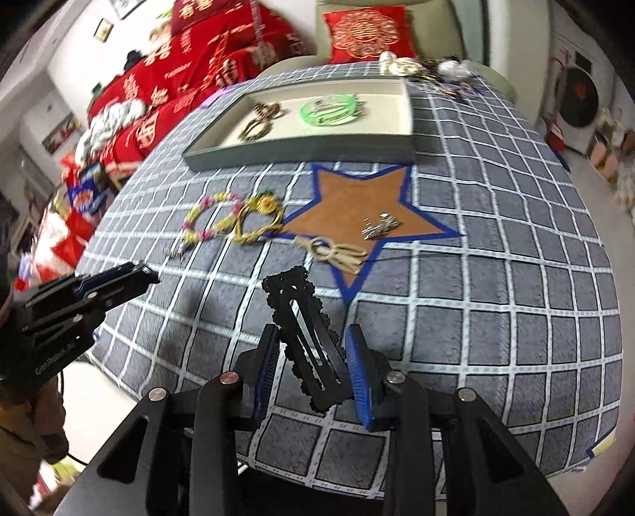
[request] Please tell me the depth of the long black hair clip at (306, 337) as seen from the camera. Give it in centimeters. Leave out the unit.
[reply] 12.4
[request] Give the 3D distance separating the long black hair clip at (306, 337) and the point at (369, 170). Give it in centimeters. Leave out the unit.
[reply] 17.3
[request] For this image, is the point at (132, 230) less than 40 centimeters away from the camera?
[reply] yes
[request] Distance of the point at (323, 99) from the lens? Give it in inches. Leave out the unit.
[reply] 11.5
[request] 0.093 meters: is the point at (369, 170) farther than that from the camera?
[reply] yes
